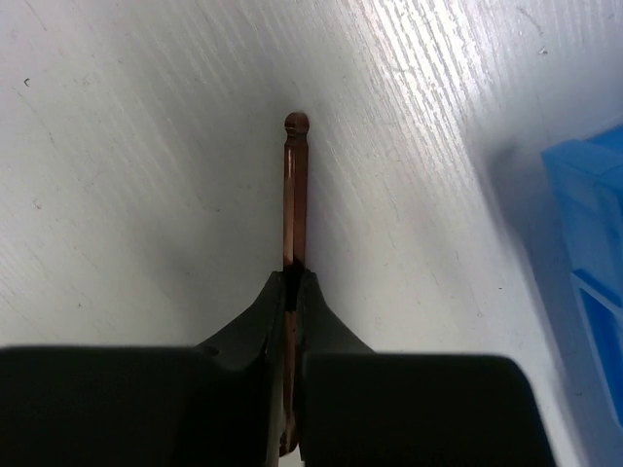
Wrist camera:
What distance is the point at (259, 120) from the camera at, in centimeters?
approximately 12.1 cm
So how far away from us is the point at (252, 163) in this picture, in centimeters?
approximately 12.7 cm
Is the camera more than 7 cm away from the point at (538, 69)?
yes
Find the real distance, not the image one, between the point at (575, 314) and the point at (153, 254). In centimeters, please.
approximately 16.4 cm
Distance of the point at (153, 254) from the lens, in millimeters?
approximately 145 mm
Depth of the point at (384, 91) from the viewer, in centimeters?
approximately 11.6 cm
